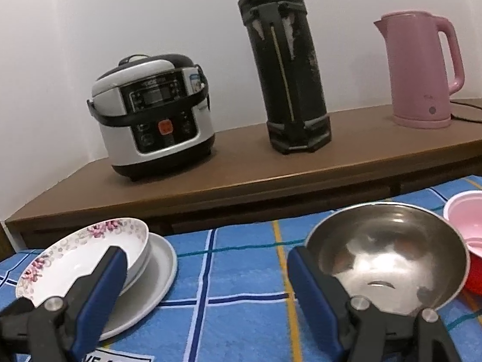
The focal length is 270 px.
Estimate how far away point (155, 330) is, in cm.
20.3
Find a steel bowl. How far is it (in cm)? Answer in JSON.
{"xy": [396, 255], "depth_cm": 17.0}
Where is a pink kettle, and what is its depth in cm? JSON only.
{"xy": [420, 89], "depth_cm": 35.0}
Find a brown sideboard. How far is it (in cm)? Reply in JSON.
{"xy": [372, 159], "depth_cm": 30.8}
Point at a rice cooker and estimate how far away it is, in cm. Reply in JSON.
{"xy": [151, 104], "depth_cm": 40.1}
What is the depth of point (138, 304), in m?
0.232
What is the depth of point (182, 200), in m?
0.363
